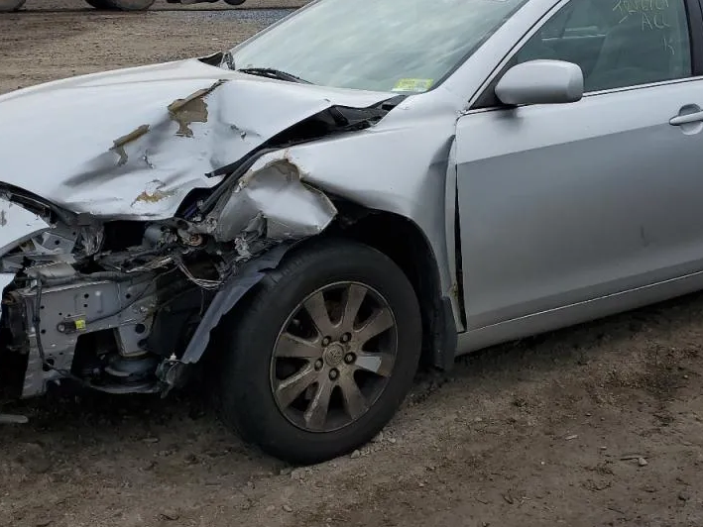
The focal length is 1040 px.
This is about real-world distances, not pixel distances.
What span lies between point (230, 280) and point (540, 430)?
50.3 inches

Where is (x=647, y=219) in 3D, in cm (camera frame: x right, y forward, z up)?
(116, 399, 17)

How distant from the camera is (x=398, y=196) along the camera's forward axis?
11.2 ft

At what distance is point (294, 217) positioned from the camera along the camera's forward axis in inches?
126

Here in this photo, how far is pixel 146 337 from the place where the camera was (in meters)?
3.35

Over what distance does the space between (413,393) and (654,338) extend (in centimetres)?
121

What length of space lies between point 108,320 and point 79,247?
0.24 metres

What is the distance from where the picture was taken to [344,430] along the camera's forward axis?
3501 millimetres

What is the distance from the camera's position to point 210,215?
331cm

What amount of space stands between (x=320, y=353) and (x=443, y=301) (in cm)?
49

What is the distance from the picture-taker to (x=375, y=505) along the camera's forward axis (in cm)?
328

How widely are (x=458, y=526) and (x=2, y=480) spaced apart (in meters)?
1.48

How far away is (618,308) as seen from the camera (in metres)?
4.12

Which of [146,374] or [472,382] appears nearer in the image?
[146,374]

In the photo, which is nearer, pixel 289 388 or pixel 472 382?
pixel 289 388

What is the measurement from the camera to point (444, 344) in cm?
364

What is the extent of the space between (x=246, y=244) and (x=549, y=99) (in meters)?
1.15

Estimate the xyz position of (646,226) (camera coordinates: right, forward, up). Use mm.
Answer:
(1163, 4000, 145)

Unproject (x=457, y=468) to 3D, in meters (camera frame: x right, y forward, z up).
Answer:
(0.36, 3.49, -0.69)

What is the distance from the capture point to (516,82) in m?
3.53

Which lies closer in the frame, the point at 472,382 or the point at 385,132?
the point at 385,132
